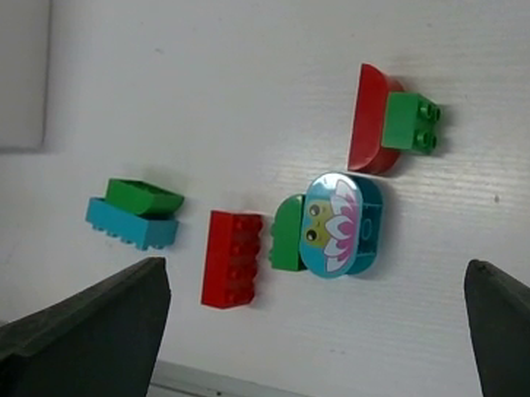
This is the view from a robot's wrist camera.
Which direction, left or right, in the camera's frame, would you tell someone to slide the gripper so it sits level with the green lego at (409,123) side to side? right
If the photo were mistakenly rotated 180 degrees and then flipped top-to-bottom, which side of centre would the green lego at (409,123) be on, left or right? left
